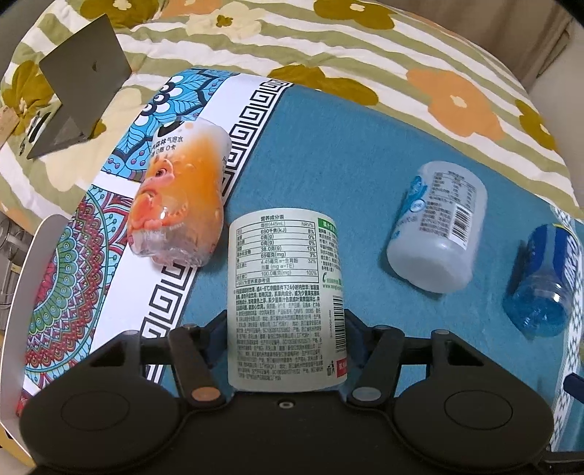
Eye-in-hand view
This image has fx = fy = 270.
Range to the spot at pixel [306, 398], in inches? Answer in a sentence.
Measured from the camera, the spot at pixel [306, 398] is 2.4 inches away.
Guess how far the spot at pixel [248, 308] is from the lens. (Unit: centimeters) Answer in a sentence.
The spot at pixel [248, 308] lies at roughly 11.3 centimeters from the camera.
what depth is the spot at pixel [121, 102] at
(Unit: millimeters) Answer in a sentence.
The z-distance from the camera to the spot at pixel [121, 102] is 452 millimeters.
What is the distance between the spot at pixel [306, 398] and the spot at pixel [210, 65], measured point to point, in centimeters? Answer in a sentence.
The real-world distance between the spot at pixel [306, 398] and the spot at pixel [210, 65] is approximately 65.9 centimeters.
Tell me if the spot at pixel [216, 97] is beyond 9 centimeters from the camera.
yes
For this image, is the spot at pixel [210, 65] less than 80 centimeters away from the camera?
yes
